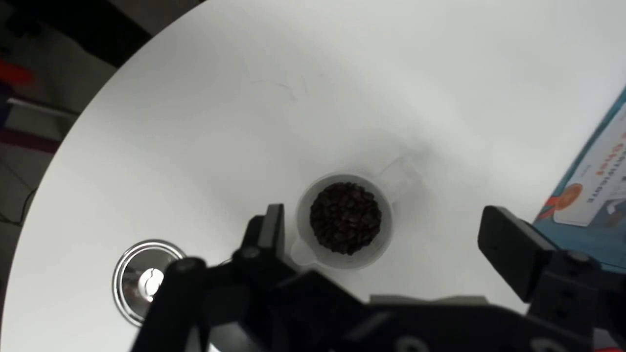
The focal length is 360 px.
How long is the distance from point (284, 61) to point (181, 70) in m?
0.126

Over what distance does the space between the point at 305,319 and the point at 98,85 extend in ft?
4.912

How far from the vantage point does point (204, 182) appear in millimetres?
415

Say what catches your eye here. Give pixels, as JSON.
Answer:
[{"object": "clear measuring cup", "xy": [364, 258]}]

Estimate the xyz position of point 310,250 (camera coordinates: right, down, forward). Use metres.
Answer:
(-0.003, 0.082, 0.396)

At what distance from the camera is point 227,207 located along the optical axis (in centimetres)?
40.9

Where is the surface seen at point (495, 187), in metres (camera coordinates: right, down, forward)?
(0.190, 0.013, 0.376)

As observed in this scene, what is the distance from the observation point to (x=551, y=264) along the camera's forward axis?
11.5cm

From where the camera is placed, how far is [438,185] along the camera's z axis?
38.3 centimetres

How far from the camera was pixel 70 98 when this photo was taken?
1.324 m

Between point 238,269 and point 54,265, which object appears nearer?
point 238,269

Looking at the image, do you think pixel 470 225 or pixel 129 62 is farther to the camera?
pixel 129 62

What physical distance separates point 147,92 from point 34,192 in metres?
1.180

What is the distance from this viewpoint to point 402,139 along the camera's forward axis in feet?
1.280

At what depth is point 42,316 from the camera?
1.402 ft

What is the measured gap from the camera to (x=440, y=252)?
0.379 meters

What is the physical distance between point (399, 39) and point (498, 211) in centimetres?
29.4

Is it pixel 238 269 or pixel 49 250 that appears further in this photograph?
pixel 49 250
